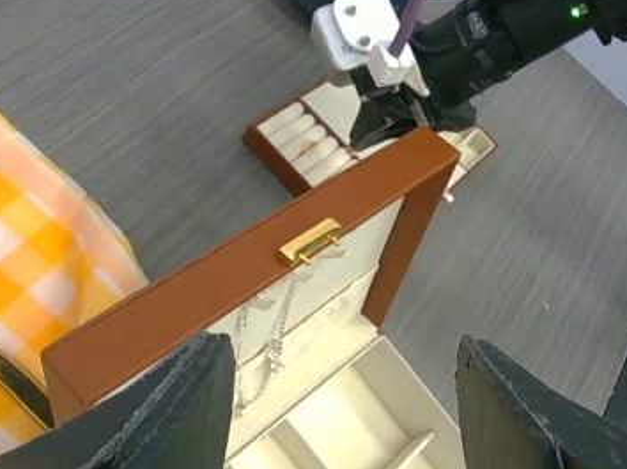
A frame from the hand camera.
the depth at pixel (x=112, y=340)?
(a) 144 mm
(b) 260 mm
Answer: (b) 260 mm
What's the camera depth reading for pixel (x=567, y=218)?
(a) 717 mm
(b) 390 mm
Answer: (a) 717 mm
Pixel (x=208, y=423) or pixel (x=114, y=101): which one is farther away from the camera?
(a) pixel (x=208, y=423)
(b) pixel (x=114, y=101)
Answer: (b) pixel (x=114, y=101)
